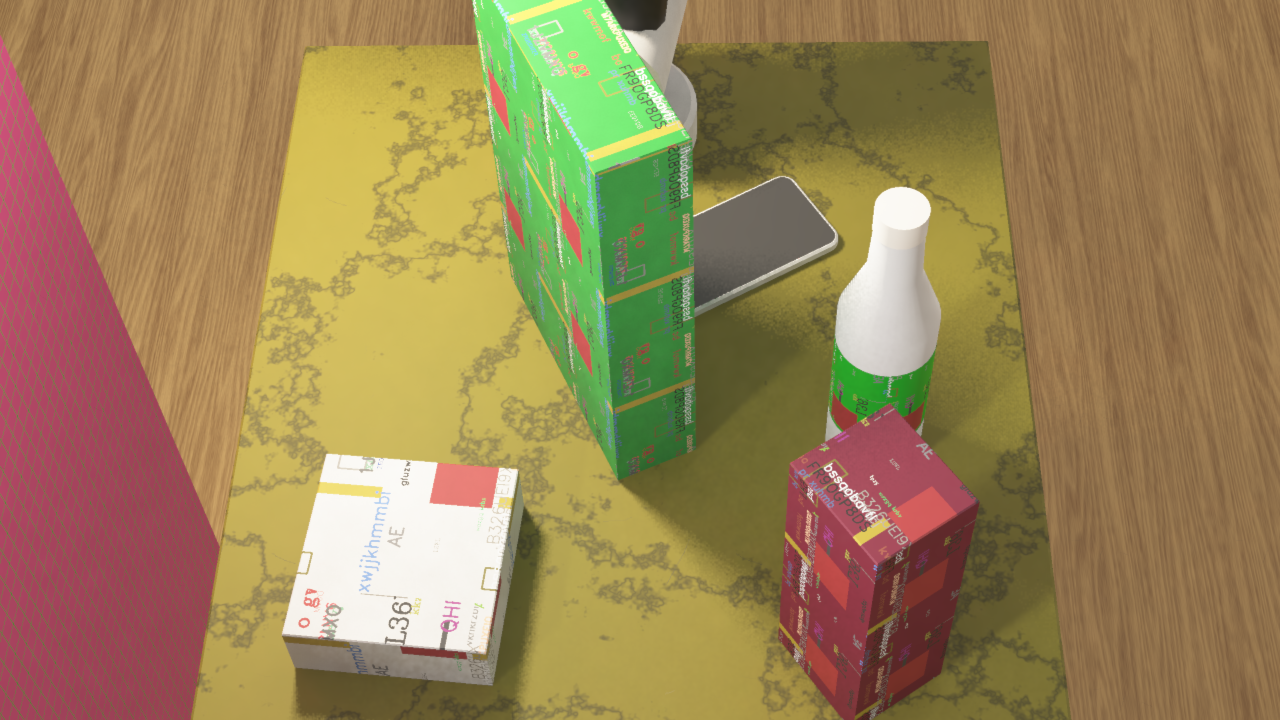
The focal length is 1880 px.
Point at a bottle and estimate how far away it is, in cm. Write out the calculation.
Location: (886, 321)
Endpoints: (837, 311), (939, 321)
Apparent size = sqrt((939 - 837)**2 + (321 - 311)**2) = 102 px
Physical size ~ 5.9 cm
Distance = focal length * physical size / apparent size = 1880 * 5.9 / 102 = 108.7 cm
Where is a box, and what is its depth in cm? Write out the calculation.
Location: (406, 569)
Endpoints: (393, 676), (412, 461)
Apparent size = sqrt((412 - 393)**2 + (676 - 461)**2) = 216 px
Physical size ~ 13.2 cm
Distance = focal length * physical size / apparent size = 1880 * 13.2 / 216 = 114.9 cm
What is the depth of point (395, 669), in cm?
110.6
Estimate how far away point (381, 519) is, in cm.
112.8
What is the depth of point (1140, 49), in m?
2.672
